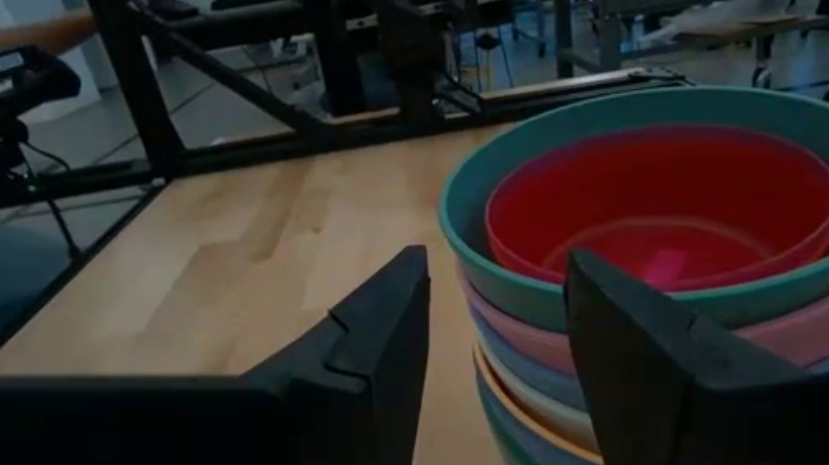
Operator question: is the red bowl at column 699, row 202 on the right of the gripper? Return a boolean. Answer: True
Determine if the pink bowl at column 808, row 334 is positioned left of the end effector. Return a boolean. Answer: False
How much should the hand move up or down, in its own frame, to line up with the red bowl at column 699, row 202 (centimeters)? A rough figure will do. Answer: It's 4cm down in the gripper's frame.
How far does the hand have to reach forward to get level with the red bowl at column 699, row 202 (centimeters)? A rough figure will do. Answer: 13cm along the approach axis.
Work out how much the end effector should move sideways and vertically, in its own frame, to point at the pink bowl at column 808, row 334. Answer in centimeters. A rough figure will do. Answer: Shift 9cm to the right and 3cm down.
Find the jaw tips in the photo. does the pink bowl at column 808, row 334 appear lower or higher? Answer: In the photo, the pink bowl at column 808, row 334 appears lower than the jaw tips.
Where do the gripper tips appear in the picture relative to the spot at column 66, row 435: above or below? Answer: The gripper tips appear above the spot at column 66, row 435 in the picture.
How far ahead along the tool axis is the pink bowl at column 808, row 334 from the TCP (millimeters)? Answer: Around 20mm to go.
